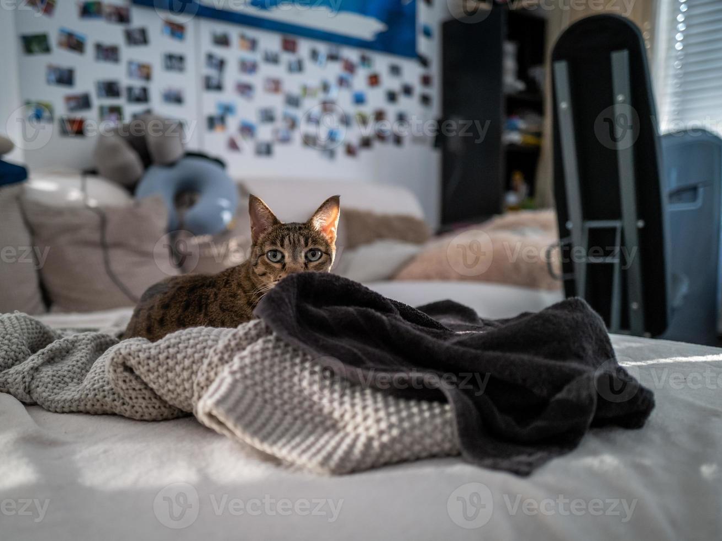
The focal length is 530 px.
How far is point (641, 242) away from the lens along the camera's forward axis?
142 cm

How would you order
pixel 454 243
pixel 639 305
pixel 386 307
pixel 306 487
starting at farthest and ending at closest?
pixel 454 243
pixel 639 305
pixel 386 307
pixel 306 487

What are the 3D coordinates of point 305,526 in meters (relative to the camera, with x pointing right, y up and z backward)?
(-0.05, -0.22, -0.45)

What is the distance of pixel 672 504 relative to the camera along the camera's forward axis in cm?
49

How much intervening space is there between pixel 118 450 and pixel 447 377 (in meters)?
0.37

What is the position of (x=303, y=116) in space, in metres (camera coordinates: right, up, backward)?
(-0.31, 0.84, -2.91)

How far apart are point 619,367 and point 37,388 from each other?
77 centimetres

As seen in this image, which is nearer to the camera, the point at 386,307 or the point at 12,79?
the point at 386,307

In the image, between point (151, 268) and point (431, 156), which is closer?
point (151, 268)

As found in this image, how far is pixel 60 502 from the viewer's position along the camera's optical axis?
0.48m

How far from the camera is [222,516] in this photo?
18.4 inches

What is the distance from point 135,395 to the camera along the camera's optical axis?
653mm

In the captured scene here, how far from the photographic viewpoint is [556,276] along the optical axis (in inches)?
69.3

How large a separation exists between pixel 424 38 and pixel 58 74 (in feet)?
7.10

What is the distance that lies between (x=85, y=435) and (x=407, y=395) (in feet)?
1.26

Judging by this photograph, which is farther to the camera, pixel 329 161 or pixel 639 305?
pixel 329 161

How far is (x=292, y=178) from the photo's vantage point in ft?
9.22

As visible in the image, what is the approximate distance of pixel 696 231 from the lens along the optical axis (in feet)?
6.39

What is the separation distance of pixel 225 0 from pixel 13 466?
2517 mm

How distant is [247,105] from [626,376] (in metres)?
2.46

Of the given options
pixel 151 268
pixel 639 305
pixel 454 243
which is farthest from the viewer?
pixel 454 243

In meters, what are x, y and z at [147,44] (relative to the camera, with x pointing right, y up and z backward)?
(-0.96, 1.01, -2.38)

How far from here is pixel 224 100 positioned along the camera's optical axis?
2.62 meters
